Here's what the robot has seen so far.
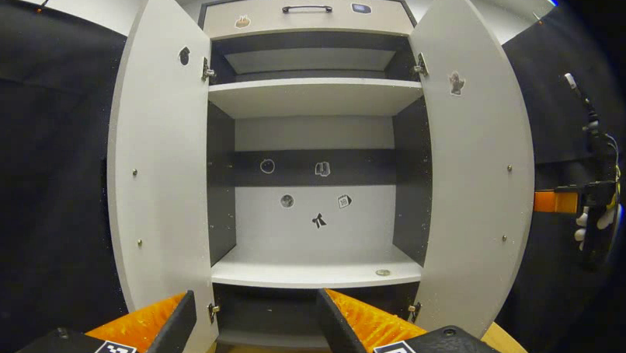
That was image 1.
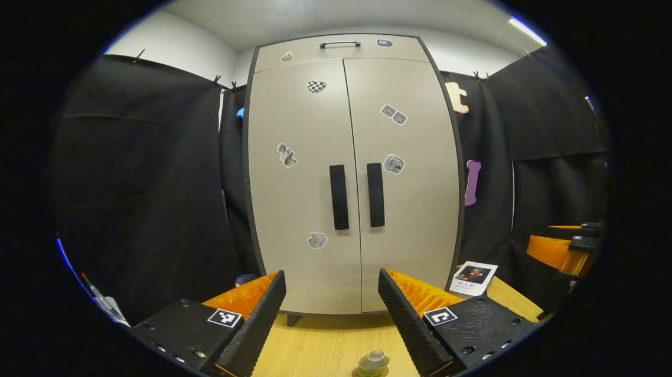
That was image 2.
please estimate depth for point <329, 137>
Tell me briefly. 38.7 centimetres.
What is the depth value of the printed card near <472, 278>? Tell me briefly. Somewhere near 48.3 centimetres.
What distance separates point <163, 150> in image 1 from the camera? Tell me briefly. The depth is 31.2 centimetres.
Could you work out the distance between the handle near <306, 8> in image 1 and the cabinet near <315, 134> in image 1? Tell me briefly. The distance is about 39.8 centimetres.
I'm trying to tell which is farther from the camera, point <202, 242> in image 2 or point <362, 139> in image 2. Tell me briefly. I'd go with point <202, 242> in image 2.
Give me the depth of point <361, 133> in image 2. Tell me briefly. That's 38.2 centimetres.
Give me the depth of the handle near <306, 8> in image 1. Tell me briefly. Approximately 44.8 centimetres.
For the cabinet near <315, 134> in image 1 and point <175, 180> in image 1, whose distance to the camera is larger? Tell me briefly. The cabinet near <315, 134> in image 1 is the farther one.
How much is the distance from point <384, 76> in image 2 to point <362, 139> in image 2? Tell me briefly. approx 19.4 centimetres
